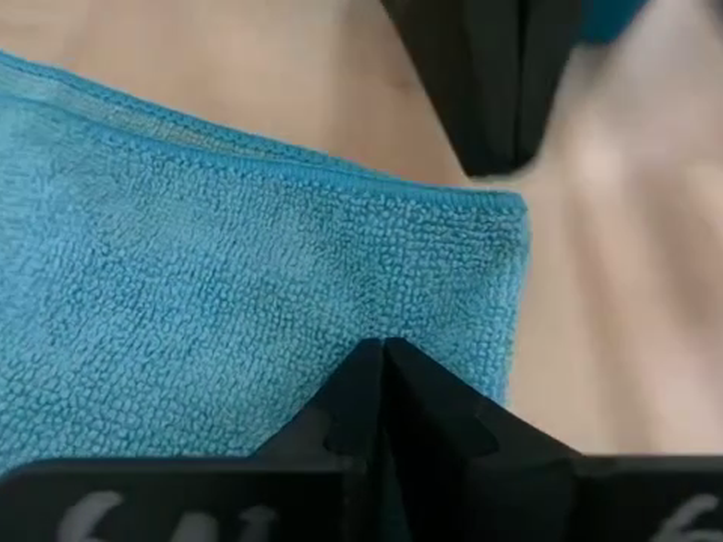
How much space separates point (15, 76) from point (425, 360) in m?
0.145

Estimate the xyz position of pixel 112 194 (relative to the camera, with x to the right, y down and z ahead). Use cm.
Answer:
(-6.6, -2.0, 12.5)

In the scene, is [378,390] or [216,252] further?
[216,252]

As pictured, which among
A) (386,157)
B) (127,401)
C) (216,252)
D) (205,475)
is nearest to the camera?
(205,475)

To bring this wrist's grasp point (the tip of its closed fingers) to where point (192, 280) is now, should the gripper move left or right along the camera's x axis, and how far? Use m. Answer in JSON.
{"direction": "left", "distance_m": 0.044}

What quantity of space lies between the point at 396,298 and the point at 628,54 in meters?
0.148

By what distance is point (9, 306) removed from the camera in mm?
106

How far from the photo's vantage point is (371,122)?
154 millimetres

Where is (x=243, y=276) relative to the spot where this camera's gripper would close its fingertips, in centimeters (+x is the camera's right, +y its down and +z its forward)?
(-3.2, -1.9, 0.8)

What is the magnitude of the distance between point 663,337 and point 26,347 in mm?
151

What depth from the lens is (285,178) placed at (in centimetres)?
13.1

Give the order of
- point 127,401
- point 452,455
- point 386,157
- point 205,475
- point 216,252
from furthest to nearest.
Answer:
point 386,157 → point 216,252 → point 127,401 → point 452,455 → point 205,475

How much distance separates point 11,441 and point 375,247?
8.9cm

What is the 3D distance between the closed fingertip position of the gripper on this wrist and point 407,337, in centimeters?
0.9

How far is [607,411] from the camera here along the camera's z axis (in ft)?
0.371

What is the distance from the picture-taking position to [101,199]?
124 millimetres

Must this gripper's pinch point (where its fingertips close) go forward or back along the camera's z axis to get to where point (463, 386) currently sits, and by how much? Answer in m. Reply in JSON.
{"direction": "back", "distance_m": 0.030}

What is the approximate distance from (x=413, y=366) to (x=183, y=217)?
73 mm

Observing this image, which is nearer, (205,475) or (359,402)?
(205,475)

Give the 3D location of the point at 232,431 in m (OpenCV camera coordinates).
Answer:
(-0.027, 0.033, 0.099)

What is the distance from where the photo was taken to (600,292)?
0.131 m

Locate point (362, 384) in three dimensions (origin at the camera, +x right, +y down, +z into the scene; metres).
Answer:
(0.000, 0.019, 0.080)

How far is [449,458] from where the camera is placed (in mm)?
63

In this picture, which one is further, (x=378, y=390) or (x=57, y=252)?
(x=57, y=252)

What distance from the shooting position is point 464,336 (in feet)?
0.373

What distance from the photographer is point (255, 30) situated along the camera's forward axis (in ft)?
0.558

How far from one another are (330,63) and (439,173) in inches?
2.25
